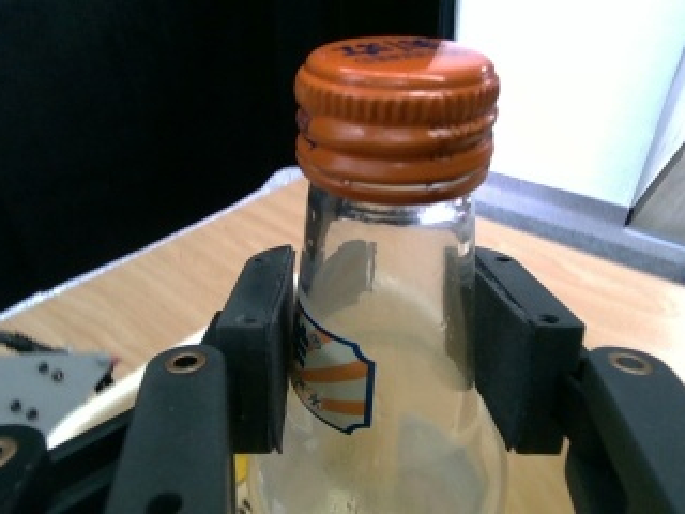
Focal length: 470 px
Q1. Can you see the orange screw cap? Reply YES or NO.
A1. YES

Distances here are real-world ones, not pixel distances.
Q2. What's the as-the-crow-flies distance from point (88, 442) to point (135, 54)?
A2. approximately 129.9 centimetres

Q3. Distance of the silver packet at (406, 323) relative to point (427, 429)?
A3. not found

